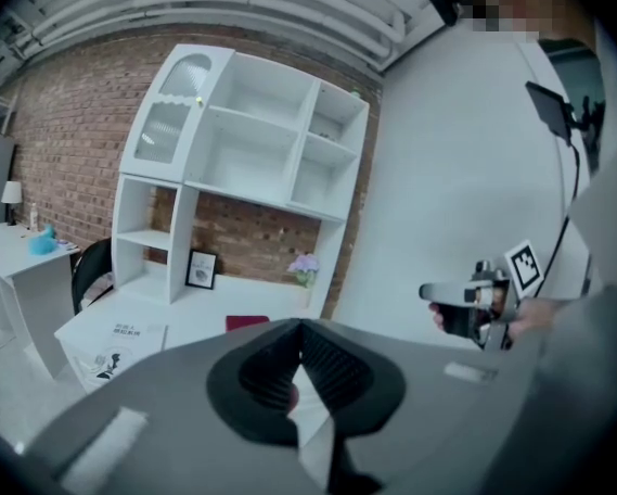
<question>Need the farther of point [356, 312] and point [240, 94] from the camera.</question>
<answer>Point [356, 312]</answer>
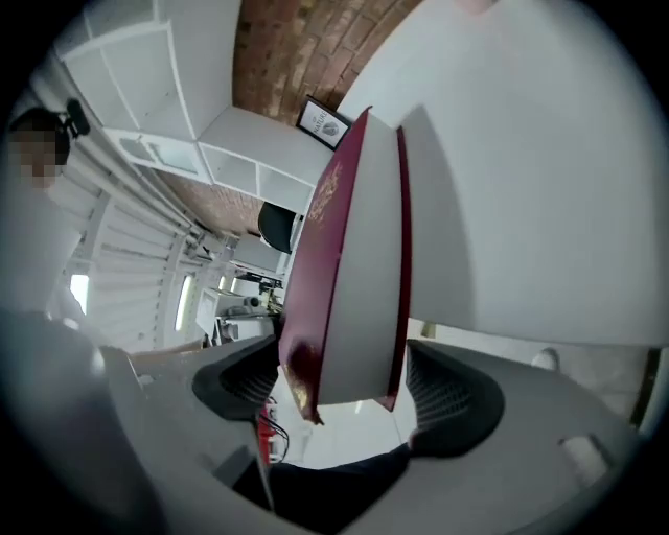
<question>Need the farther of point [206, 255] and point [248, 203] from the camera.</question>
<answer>Point [206, 255]</answer>
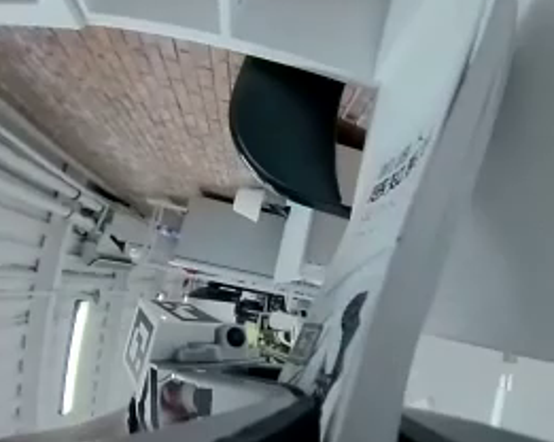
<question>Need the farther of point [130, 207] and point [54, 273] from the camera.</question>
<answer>Point [130, 207]</answer>
